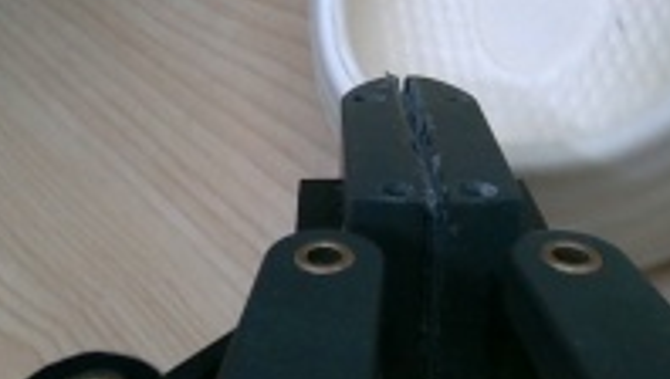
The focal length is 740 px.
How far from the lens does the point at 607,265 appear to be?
0.072 meters

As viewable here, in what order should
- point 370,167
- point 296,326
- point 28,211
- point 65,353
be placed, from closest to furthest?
point 296,326 < point 370,167 < point 65,353 < point 28,211

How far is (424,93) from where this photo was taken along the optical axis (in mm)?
101

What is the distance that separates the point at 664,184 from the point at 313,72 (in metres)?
0.099

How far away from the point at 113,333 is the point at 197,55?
7.5cm

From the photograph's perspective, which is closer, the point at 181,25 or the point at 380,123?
the point at 380,123

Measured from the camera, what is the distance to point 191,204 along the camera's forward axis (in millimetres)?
177

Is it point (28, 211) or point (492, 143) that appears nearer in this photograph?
point (492, 143)

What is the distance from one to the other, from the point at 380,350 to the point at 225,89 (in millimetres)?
134

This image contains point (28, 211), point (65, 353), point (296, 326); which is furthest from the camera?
point (28, 211)

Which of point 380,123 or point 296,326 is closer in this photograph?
point 296,326

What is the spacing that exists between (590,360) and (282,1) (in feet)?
0.513

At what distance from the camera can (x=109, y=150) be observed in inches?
7.56

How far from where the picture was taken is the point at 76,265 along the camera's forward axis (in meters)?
0.179

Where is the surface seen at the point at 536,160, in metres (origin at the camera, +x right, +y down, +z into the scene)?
(0.027, -0.004, 0.099)

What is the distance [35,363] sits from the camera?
0.171 metres

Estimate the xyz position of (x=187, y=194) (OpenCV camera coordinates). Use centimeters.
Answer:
(-3.5, 0.1, 17.8)

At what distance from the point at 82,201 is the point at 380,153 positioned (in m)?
0.121

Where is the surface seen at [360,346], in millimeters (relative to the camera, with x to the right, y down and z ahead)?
(2, 13, 62)

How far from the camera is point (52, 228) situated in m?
0.186

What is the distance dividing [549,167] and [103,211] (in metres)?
0.121

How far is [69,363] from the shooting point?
0.209 ft

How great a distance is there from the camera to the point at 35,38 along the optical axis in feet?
0.726
